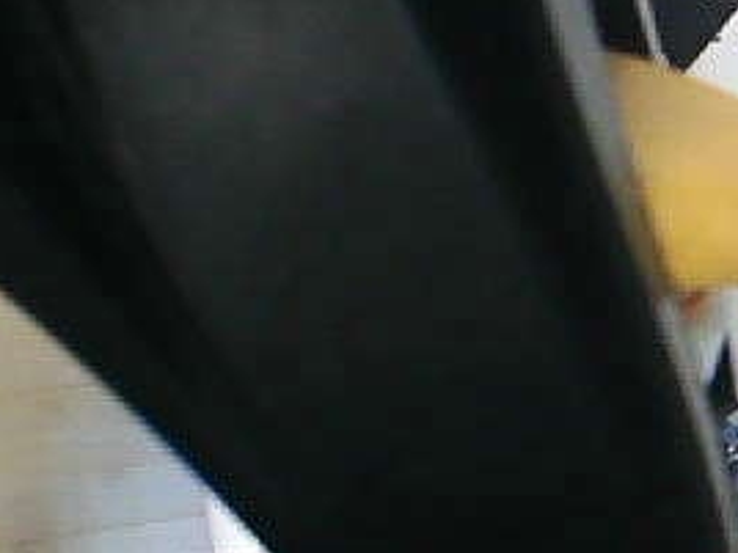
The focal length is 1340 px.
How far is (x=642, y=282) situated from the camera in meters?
0.07

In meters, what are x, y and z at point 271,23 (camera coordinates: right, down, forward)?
(-0.005, -0.012, 0.064)

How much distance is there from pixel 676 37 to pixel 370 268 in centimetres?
28.2

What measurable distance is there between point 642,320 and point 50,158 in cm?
3.2

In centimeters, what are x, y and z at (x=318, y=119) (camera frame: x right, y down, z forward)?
(-0.2, -0.8, 6.6)

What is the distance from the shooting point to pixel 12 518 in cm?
107.9

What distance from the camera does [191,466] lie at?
0.261 feet

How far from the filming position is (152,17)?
0.213 ft

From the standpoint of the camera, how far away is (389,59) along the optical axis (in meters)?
0.06

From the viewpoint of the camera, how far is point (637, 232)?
7.5 centimetres

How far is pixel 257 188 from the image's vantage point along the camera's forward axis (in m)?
0.07

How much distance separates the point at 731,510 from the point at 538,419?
0.065 feet

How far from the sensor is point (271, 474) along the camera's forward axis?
76 millimetres

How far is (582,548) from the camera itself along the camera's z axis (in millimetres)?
79

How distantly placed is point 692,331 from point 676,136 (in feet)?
0.04

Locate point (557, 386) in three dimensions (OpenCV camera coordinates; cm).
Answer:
(1.0, 0.6, 7.1)

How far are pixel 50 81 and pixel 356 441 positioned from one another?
2.5 centimetres
